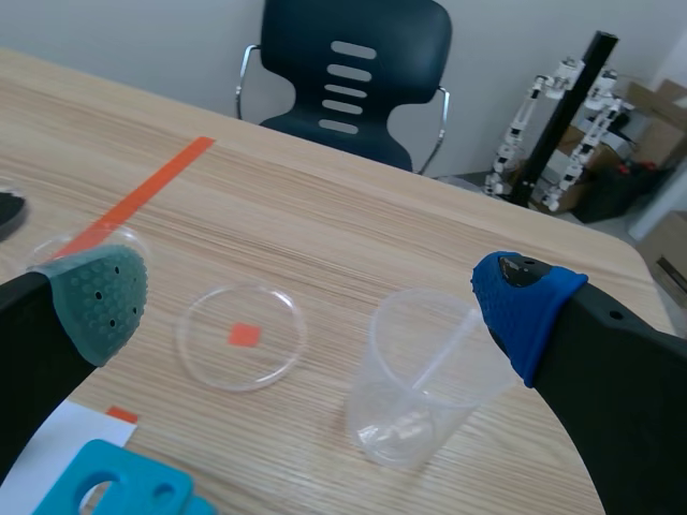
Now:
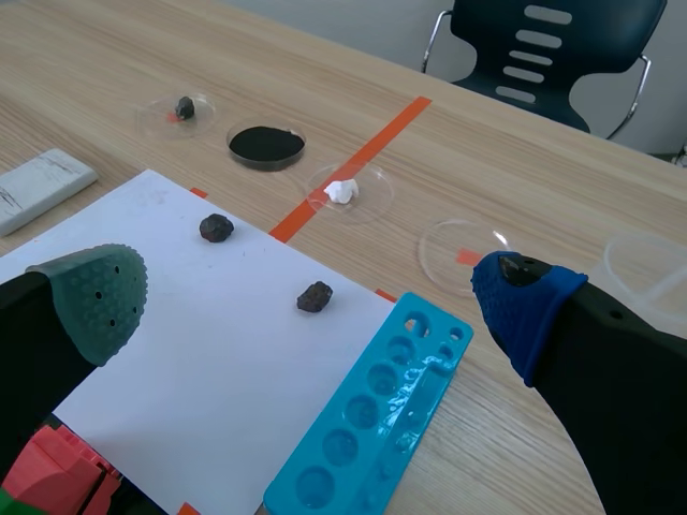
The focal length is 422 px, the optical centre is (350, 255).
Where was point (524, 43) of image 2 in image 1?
[337, 77]
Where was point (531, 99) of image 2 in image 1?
[354, 130]
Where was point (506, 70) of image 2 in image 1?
[325, 103]
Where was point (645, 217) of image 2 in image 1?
[445, 250]
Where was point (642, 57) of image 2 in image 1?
[440, 88]
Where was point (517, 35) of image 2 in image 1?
[329, 70]
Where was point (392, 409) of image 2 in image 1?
out of view
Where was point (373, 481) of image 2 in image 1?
out of view
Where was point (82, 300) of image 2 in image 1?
on the gripper
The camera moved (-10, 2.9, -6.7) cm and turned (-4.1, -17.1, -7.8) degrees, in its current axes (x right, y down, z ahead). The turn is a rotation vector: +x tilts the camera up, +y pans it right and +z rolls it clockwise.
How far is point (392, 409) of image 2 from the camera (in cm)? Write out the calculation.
Same point in image 1: out of view, so can't triangulate
Depth by eye: about 22.8 cm
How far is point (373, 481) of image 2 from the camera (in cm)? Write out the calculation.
Same point in image 1: out of view, so can't triangulate
Depth by eye: about 21.0 cm
